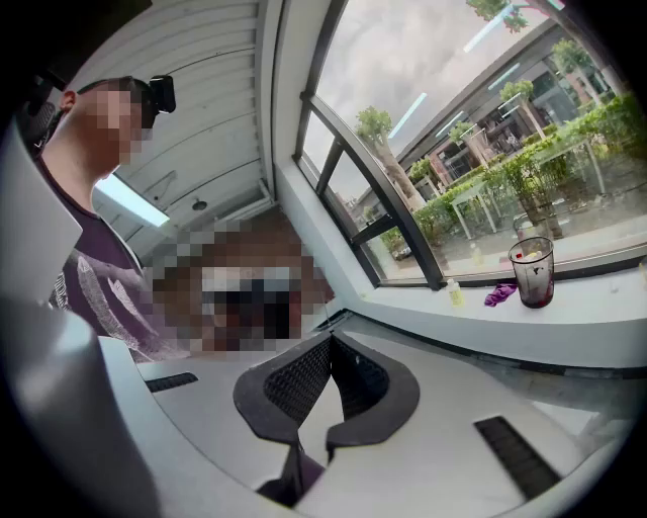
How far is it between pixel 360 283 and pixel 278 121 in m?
1.923

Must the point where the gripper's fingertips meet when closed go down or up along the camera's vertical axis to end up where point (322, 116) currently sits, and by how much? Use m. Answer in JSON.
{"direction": "up", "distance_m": 1.179}

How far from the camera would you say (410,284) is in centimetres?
126.5

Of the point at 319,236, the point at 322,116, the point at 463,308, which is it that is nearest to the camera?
the point at 463,308

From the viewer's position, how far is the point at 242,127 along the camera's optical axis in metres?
1.200

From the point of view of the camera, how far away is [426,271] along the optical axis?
99.4 centimetres

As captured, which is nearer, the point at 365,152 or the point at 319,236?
the point at 365,152

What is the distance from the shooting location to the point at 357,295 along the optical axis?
5.641 ft

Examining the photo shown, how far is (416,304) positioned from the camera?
101.4cm

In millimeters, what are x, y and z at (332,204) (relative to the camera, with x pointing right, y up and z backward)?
(53, 610, -1671)

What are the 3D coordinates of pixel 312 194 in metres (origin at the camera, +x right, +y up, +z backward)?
(-0.171, 0.761, -1.732)

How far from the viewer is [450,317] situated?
689mm

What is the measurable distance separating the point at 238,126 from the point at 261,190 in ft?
3.848

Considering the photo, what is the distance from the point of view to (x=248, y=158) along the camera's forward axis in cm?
163.4

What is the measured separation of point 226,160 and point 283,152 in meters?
0.701

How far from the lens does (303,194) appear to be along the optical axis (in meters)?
1.706

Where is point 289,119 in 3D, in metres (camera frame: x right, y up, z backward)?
(-0.380, 1.403, -1.209)

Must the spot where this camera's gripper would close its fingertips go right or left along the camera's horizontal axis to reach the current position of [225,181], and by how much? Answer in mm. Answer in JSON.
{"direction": "left", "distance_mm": 1382}

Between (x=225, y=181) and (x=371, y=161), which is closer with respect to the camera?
(x=371, y=161)

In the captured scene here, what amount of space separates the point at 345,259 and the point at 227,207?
2.074 meters

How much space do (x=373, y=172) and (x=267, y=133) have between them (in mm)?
1259

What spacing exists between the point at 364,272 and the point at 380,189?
101.2cm

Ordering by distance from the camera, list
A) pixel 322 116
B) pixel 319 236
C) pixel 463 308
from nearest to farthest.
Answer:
1. pixel 463 308
2. pixel 322 116
3. pixel 319 236

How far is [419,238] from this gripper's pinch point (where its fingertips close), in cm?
109.7

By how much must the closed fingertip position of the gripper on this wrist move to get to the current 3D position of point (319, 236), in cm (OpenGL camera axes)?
(-7.8, 31.3, -163.4)

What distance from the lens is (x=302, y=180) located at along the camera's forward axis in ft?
5.686
